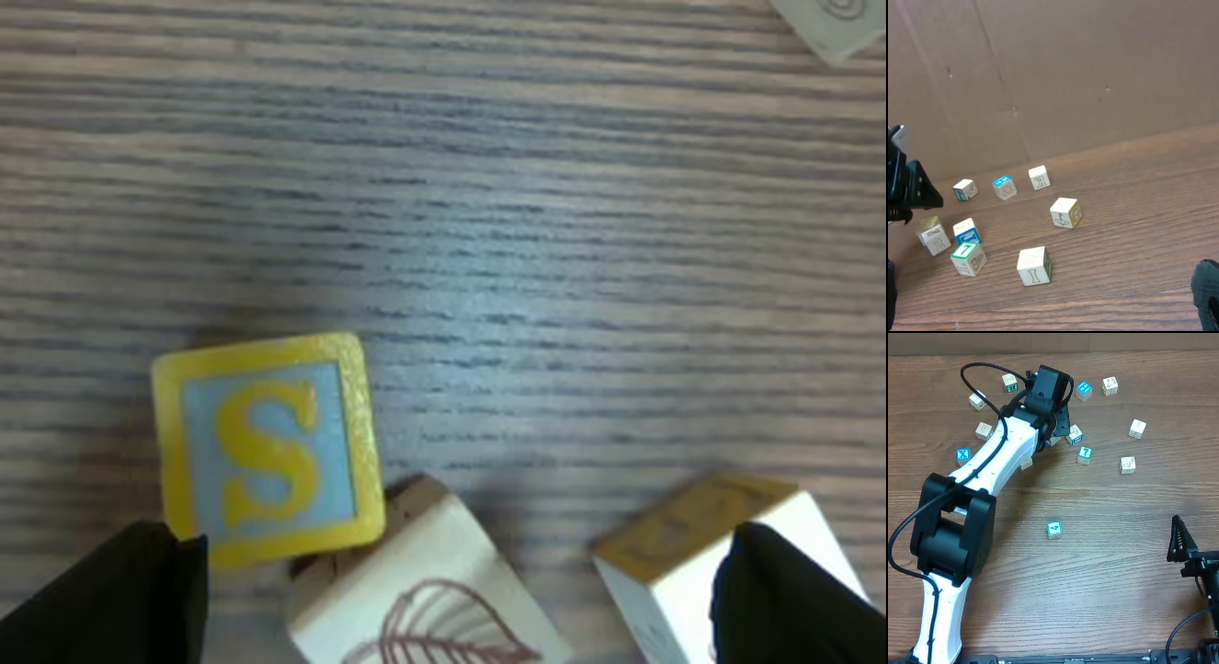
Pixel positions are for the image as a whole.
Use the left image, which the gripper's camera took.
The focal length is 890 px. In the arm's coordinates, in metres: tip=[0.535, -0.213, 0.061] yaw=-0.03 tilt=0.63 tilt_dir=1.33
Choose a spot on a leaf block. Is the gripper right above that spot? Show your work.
Leaf block: pixel (425, 641)
Where the gripper would land: (391, 536)
Error right in the image ≈ 0.004 m
Error up in the image ≈ -0.014 m
Image right, in the arm's axes = (cos(yaw), sin(yaw)) = (cos(-0.03), sin(-0.03)) = (1.000, -0.030)
Image up, in the arm's axes = (-sin(yaw), cos(yaw)) = (0.030, 1.000)
Move = error right × image right + error up × image up = 0.004 × (1.000, -0.030) + (-0.014) × (0.030, 1.000) = (0.004, -0.014) m
Target = tip + move = (0.535, -0.213) + (0.004, -0.014) = (0.539, -0.227) m
Length of the move = √(0.004² + (-0.014)²) = 0.015 m
Lined up (within 0.02 m)? 0.015 < 0.02, so yes
